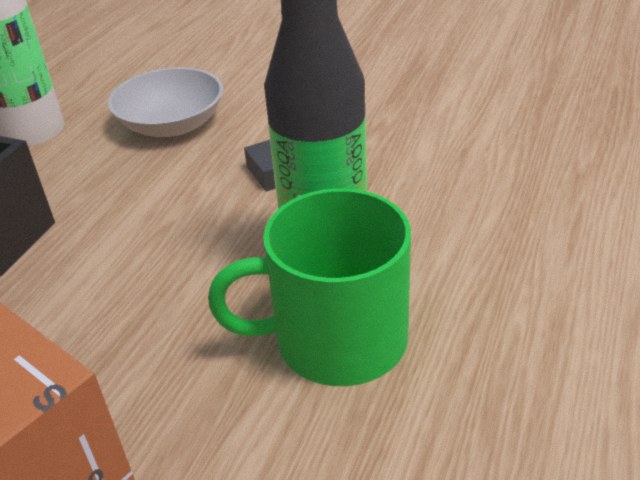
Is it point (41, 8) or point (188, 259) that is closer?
point (188, 259)

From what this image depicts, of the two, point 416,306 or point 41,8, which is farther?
point 41,8

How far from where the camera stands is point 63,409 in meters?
0.210

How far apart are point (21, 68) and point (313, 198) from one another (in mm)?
329

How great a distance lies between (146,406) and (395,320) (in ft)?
0.507

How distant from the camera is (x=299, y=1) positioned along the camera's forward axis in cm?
40.1

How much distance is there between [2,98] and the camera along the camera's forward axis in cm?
64.3

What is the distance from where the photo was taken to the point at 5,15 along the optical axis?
0.605 m

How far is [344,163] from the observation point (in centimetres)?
45.4

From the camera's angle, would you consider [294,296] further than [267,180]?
No

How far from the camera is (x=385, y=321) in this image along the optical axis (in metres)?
0.421

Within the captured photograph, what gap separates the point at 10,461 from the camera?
0.663ft

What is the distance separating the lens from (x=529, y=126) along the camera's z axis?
652 millimetres

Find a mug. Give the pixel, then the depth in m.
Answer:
[331, 311], 0.405 m

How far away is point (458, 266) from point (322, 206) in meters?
0.119

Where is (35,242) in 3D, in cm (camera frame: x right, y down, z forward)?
(-21.4, 0.2, 56.7)

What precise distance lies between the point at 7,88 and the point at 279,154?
310 millimetres

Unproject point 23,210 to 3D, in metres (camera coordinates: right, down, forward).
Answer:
(-0.216, -0.021, 0.548)
